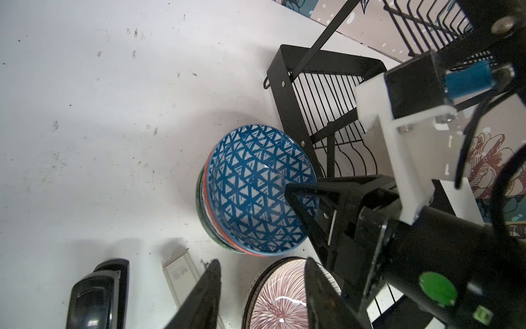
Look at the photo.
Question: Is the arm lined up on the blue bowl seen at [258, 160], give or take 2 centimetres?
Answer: yep

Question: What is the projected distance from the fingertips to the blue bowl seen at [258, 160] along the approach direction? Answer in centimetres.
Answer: 13.0 centimetres

